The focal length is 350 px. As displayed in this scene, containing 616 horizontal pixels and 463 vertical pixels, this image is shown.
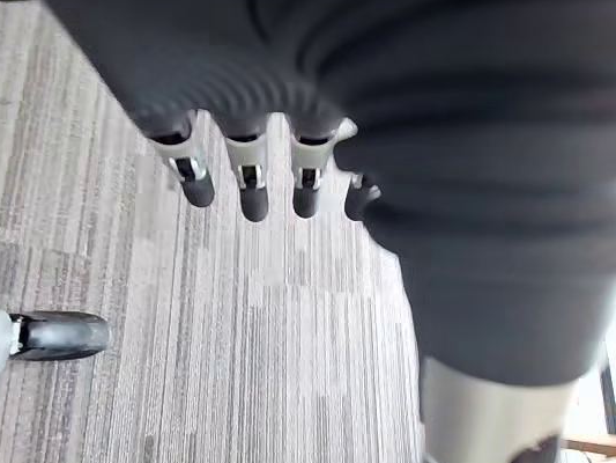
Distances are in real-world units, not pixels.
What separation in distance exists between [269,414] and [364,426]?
0.852 feet

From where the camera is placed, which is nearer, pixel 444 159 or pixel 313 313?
pixel 444 159

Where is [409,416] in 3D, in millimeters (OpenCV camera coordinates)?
(257, 468, 863)

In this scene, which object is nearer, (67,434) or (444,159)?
(444,159)

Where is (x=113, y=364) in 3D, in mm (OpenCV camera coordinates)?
(-296, 201, 505)

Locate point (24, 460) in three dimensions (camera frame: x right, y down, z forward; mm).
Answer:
(-369, 297, 414)

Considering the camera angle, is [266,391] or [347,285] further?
[347,285]

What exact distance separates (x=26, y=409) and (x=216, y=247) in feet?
1.205

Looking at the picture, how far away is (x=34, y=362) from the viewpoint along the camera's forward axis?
449 millimetres

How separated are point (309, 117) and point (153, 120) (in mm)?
46

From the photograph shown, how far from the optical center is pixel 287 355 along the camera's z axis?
2.300ft

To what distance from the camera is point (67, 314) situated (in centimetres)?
47.1

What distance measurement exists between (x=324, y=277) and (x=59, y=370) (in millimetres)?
529

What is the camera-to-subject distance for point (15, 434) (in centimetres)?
41.6

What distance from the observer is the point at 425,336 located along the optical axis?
0.068 metres

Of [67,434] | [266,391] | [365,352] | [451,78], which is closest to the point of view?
[451,78]

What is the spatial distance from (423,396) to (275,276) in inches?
26.24

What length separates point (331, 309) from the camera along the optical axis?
80.1 cm

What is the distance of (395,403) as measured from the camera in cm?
84.6

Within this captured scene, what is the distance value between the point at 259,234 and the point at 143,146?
0.879 feet

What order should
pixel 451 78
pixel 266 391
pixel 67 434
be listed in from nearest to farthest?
pixel 451 78, pixel 67 434, pixel 266 391

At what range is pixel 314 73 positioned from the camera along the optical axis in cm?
6.9

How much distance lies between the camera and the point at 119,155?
1.919ft
